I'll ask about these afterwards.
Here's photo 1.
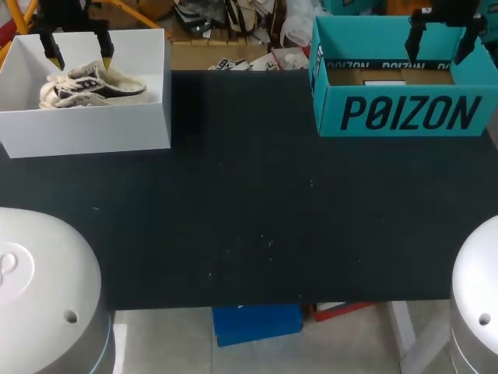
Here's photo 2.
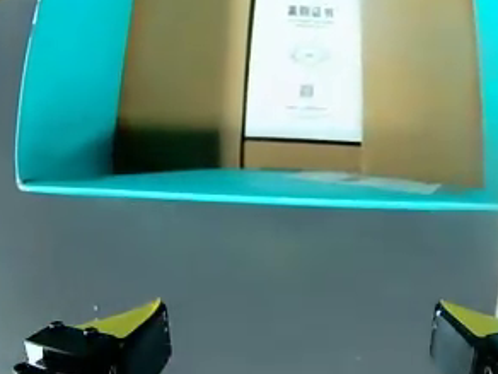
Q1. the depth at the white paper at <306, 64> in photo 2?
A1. 0.339 m

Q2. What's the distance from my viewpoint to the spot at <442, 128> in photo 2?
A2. 0.319 m

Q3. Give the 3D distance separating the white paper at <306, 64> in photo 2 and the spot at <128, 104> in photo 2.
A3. 0.189 m

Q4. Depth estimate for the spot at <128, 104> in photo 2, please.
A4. 0.363 m

